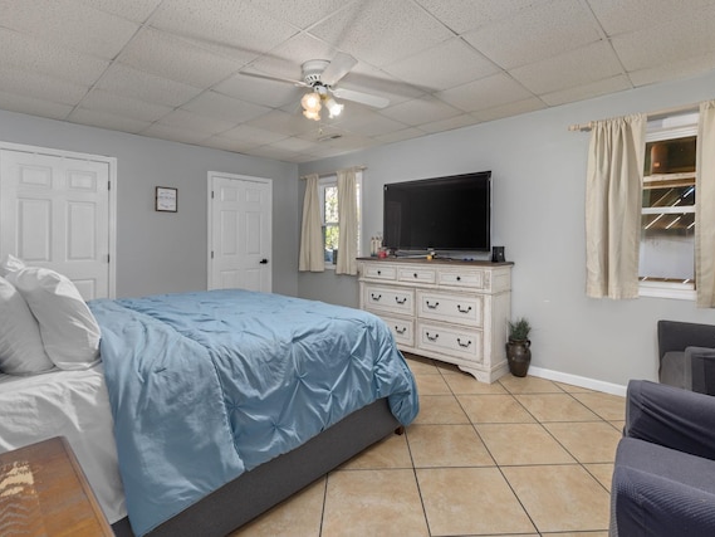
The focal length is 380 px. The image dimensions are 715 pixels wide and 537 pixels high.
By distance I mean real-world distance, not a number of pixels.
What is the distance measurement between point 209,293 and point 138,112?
185cm

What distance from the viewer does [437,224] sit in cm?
408

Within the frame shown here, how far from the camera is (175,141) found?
15.1 ft

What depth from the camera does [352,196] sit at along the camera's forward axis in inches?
197

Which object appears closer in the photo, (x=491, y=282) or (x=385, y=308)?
(x=491, y=282)

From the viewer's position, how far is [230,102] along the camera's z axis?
336cm

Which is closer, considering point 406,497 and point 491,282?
point 406,497

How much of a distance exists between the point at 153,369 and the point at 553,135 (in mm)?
3520

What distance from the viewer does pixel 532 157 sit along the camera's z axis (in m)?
3.51

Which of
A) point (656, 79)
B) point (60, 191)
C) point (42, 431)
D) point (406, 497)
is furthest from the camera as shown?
point (60, 191)

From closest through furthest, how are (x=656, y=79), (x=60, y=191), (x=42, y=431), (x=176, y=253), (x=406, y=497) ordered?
(x=42, y=431) → (x=406, y=497) → (x=656, y=79) → (x=60, y=191) → (x=176, y=253)

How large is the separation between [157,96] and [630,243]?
13.1 ft

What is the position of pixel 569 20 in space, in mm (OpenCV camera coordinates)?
(1182, -1376, 2091)

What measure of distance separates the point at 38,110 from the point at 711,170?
5.50m

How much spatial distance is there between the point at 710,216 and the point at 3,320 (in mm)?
3914

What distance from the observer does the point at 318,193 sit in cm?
553

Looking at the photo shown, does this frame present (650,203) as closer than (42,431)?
No

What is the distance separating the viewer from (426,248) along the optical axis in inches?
165

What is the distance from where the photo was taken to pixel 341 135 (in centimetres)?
429

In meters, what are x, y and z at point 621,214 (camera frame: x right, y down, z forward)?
(2.08, -0.42, 2.94)

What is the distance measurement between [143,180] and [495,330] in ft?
13.5

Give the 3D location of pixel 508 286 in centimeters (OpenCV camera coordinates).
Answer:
(146, 17, 366)

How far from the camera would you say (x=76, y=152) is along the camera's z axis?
13.1 feet
